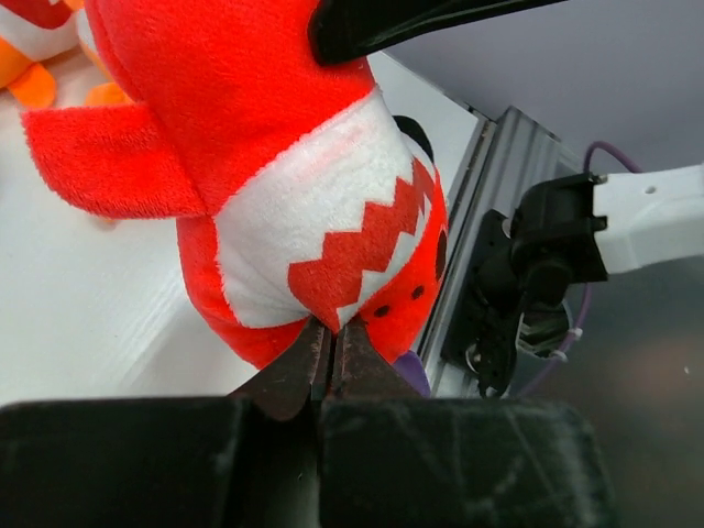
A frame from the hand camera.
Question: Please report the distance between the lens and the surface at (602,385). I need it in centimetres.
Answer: Its depth is about 46.3 centimetres.

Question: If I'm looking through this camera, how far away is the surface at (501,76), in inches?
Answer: Maybe 22.8 inches.

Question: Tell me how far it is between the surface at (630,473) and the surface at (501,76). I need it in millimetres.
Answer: I get 497 millimetres.

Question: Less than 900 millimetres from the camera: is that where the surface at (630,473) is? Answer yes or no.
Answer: Yes

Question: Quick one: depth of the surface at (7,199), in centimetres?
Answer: Close to 32.0 centimetres.

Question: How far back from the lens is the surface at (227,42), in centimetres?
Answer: Its depth is about 9.9 centimetres.

